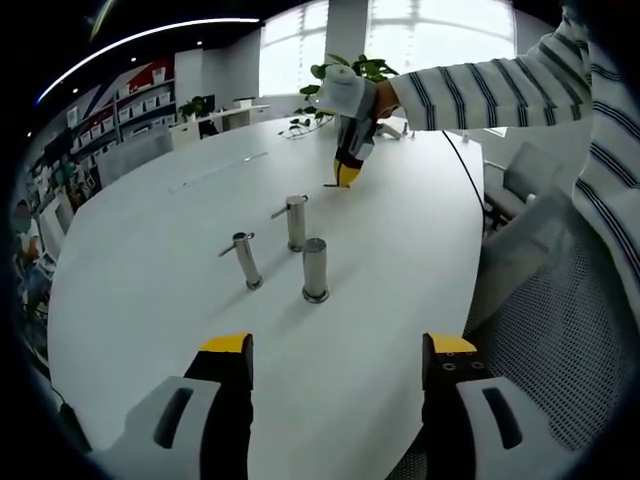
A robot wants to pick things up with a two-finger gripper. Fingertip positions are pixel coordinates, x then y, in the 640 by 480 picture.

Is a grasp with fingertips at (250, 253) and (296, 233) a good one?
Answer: No

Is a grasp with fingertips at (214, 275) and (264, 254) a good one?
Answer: Yes

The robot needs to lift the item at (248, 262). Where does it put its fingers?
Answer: [[207, 271], [274, 256]]

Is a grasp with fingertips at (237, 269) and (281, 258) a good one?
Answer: No

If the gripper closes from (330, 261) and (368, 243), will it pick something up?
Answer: No

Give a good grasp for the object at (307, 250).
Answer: [[291, 271], [338, 270]]

